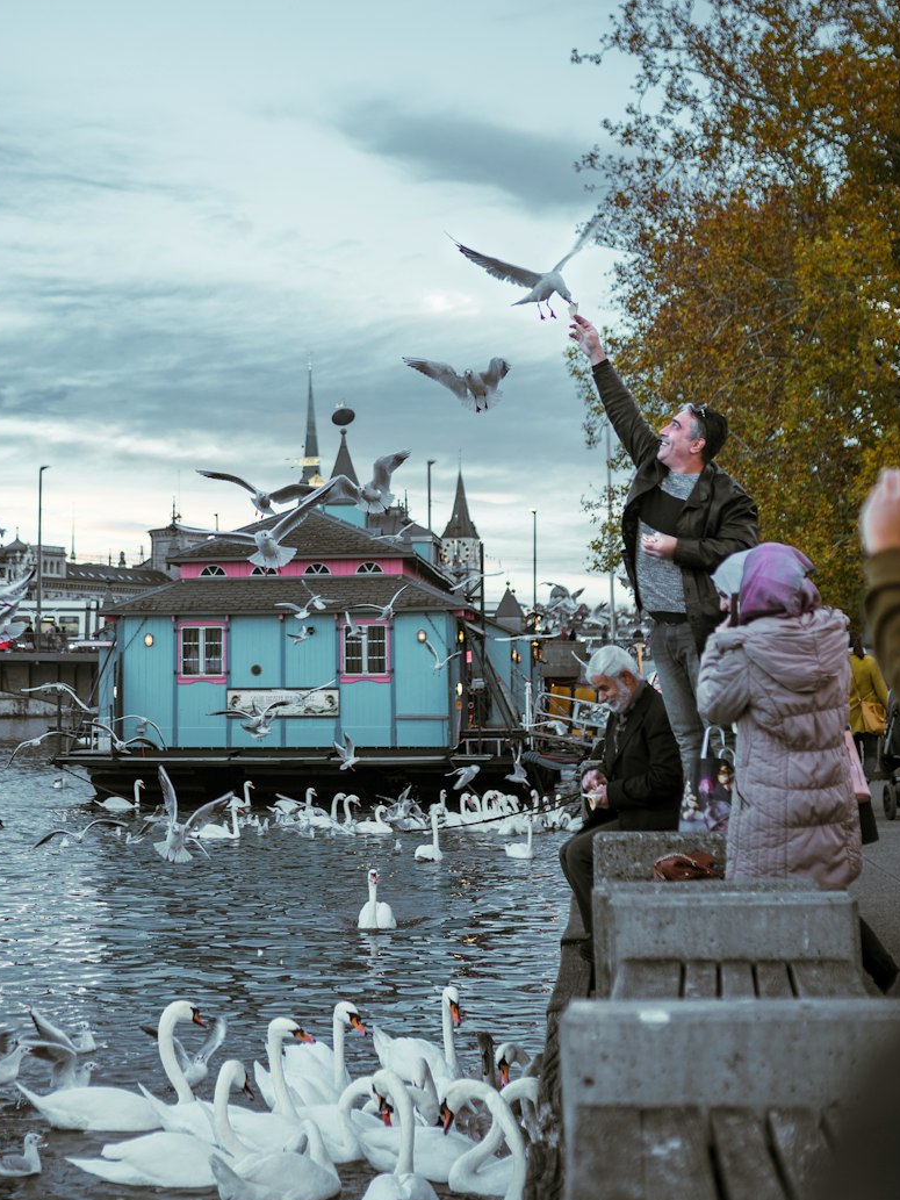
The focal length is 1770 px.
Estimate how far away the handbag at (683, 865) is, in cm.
675.0
